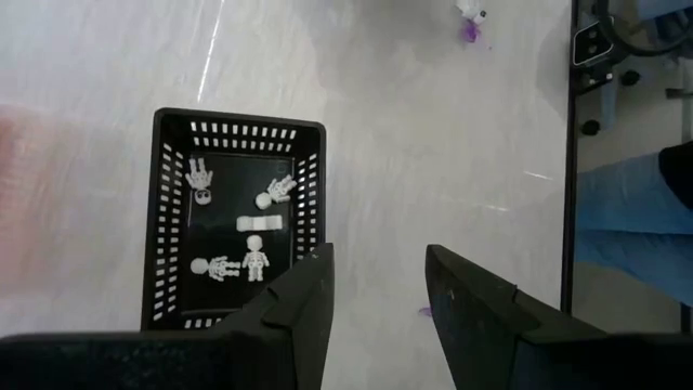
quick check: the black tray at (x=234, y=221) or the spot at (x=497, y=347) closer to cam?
the spot at (x=497, y=347)

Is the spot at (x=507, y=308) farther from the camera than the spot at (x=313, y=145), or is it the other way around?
the spot at (x=313, y=145)

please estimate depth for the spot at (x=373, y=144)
0.32 m

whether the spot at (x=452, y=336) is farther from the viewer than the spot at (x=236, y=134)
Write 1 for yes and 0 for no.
0

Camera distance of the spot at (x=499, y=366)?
0.06 m

